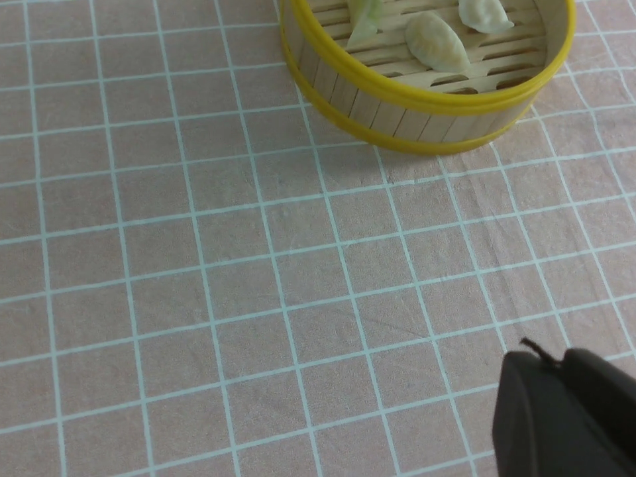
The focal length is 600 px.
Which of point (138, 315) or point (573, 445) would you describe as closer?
point (573, 445)

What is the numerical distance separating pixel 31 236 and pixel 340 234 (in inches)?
8.19

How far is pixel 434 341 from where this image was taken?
41.4 centimetres

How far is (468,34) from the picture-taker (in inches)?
18.82

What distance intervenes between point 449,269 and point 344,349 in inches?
3.98

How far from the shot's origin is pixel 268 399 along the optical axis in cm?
37.9

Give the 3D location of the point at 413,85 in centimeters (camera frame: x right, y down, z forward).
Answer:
(7.3, -11.6, 45.6)

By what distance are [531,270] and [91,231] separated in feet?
1.040

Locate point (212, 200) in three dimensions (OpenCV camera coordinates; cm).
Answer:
(-7.5, -2.7, 42.7)

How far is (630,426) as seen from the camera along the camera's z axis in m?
0.090

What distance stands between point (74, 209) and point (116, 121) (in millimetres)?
75

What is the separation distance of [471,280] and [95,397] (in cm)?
26.7

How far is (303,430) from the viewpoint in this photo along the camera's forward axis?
0.375m

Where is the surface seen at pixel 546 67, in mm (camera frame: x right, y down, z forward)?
(167, -125, 441)

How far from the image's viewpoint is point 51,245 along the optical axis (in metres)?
0.394

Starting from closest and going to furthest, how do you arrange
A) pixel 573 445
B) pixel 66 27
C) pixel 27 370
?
pixel 573 445 → pixel 27 370 → pixel 66 27

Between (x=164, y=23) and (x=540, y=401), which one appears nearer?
(x=540, y=401)

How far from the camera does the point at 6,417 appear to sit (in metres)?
0.349

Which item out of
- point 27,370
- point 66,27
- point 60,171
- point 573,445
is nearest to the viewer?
point 573,445

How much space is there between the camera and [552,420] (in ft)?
0.300

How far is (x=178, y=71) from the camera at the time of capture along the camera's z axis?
1.523 feet

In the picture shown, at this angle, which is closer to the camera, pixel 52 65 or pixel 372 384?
pixel 372 384
